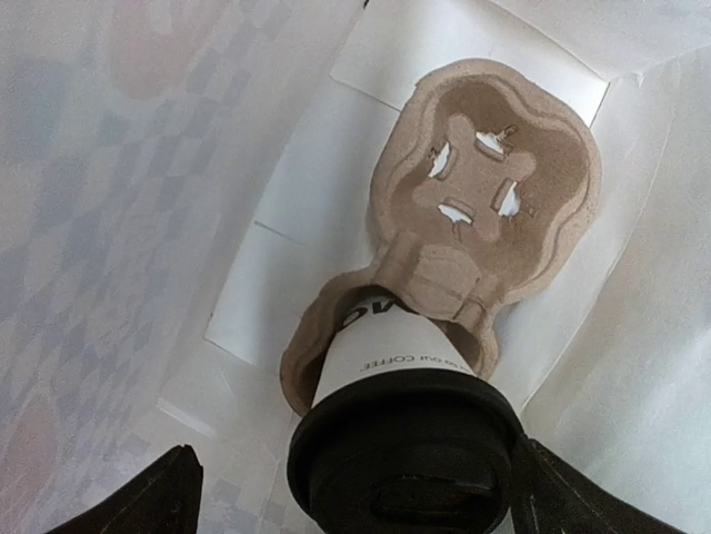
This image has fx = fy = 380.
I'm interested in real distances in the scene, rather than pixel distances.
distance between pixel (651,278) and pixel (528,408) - 0.107 meters
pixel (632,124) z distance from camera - 0.172 meters
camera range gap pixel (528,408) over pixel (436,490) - 0.126 meters
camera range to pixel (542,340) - 0.204 meters
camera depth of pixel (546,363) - 0.202 meters
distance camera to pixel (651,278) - 0.166 meters
